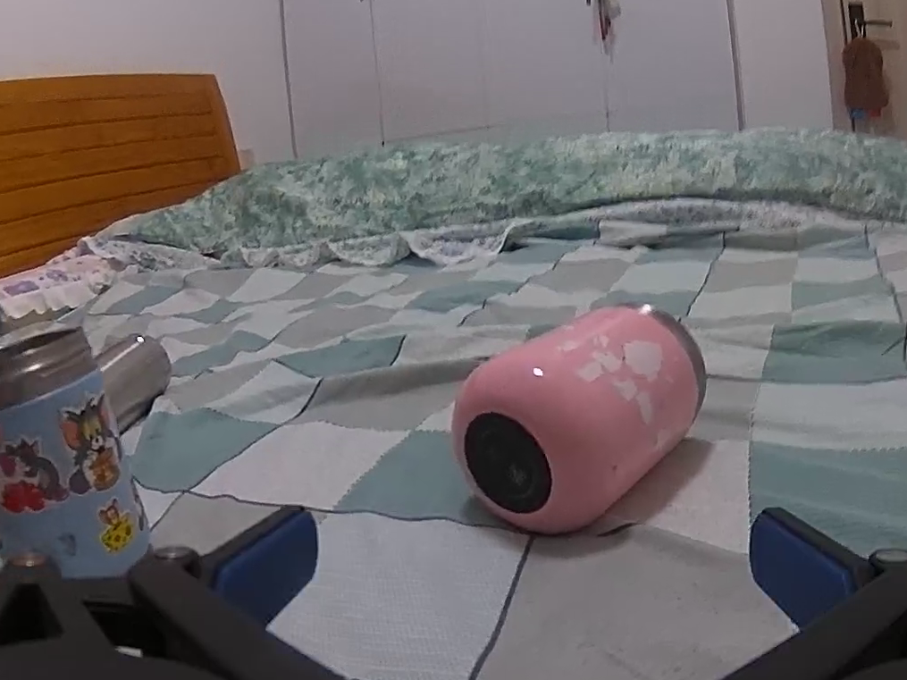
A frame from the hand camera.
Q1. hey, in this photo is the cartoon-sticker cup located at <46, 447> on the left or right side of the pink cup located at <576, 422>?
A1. left

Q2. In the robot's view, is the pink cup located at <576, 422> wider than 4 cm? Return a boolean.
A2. true

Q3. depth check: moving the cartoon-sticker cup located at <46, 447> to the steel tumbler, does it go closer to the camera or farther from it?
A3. farther

